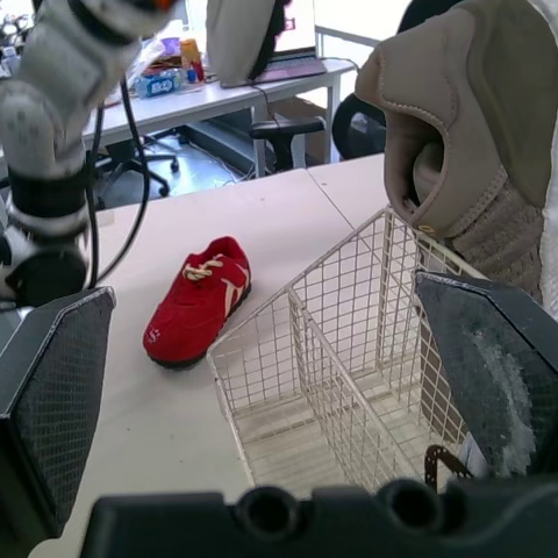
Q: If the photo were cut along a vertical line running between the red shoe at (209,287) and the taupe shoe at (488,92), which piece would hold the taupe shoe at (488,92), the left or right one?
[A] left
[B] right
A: B
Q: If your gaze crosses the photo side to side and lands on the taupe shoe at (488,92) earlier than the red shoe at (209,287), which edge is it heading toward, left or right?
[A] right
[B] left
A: B
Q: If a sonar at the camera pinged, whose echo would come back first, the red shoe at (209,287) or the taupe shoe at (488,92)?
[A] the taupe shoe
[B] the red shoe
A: A
